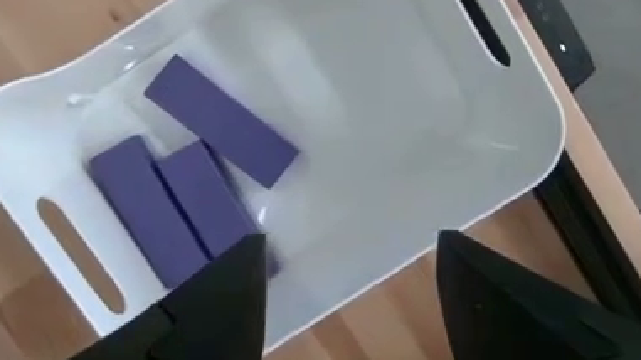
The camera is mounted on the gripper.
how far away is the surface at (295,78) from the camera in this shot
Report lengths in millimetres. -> 271 mm
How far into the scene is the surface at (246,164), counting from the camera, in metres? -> 0.264 m
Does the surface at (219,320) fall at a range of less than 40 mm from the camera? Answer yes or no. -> no
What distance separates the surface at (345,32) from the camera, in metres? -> 0.269 m
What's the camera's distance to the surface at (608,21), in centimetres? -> 111.5 cm
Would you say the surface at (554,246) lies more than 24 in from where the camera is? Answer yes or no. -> no
